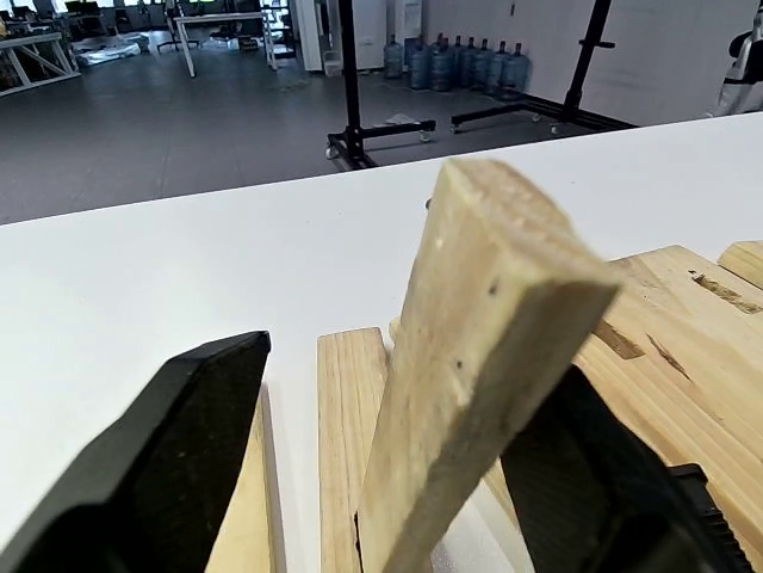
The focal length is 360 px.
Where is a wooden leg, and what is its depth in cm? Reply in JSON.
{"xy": [507, 295], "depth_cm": 4.5}
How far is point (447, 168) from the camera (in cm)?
6.7
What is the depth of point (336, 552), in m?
0.124
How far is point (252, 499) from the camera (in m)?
0.140
